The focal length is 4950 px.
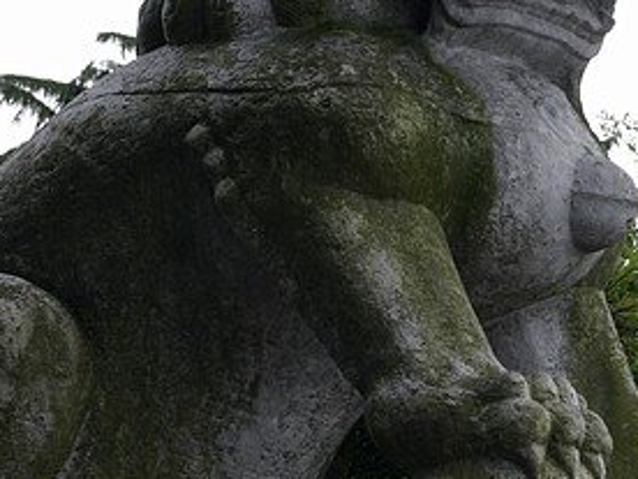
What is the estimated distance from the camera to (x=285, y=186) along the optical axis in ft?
25.3

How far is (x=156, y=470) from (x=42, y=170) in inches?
21.3

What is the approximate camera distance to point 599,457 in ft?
24.5

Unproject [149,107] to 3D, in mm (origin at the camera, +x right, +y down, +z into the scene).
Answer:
(-274, -213, 7996)

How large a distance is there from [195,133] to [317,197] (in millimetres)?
291

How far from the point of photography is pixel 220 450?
806cm

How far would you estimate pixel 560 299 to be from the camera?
28.1ft

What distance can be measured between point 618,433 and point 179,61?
3.57ft

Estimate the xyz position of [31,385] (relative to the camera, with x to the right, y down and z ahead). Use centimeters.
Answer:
(-46, 23, 791)

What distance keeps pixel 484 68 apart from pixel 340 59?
1.18 ft

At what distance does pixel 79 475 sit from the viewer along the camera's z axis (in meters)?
7.98

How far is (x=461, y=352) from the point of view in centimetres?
746

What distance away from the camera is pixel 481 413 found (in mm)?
7195

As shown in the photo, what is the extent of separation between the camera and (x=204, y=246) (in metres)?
8.07

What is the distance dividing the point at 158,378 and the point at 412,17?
75 centimetres

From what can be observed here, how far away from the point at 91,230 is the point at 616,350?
1.09 metres

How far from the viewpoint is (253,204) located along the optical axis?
7.76m

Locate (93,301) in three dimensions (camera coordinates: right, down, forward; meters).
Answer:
(-0.37, 0.10, 8.15)
